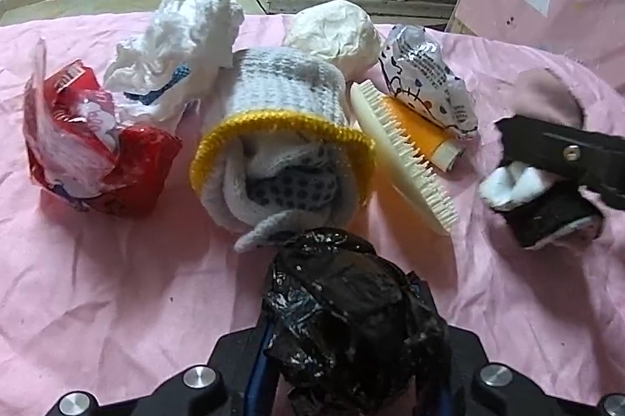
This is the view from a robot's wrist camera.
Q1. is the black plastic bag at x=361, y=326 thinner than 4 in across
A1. Yep.

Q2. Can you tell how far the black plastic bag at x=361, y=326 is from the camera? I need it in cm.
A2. It's about 8.5 cm away.

